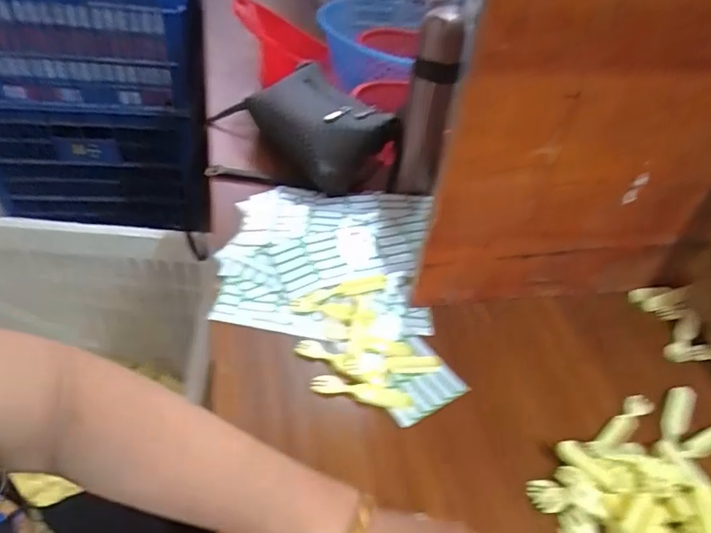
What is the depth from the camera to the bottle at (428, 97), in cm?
68.9
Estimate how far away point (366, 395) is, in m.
0.534
